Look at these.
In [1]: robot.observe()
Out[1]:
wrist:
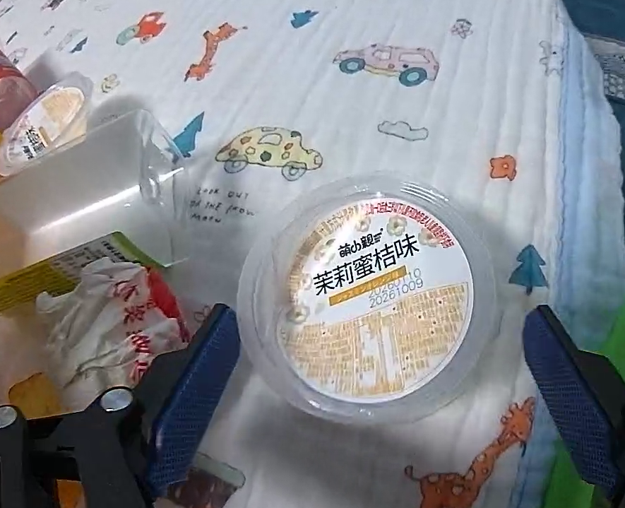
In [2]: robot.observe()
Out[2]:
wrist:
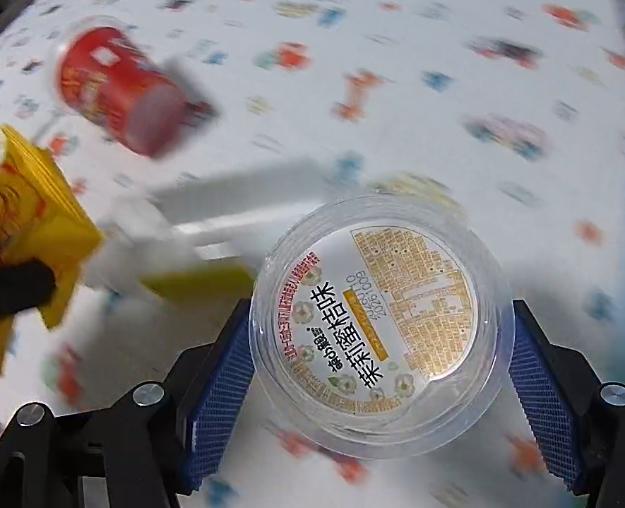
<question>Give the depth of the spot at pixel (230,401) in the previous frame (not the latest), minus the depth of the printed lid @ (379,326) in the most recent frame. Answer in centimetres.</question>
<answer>3.2cm.</answer>
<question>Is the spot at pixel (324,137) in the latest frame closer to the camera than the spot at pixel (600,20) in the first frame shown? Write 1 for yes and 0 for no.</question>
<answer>1</answer>
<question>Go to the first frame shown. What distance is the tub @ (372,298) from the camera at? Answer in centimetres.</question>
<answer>11.5cm.</answer>
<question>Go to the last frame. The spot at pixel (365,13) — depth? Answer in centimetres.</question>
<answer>33.5cm.</answer>
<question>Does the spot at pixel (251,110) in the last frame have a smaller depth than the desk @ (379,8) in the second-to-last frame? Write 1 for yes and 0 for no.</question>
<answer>0</answer>
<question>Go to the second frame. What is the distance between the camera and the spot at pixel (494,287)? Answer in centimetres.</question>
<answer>10.5cm.</answer>
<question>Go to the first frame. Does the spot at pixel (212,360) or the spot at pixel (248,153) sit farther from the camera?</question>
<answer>The spot at pixel (248,153).</answer>
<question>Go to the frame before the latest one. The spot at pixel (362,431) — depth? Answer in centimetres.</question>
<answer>12.9cm.</answer>
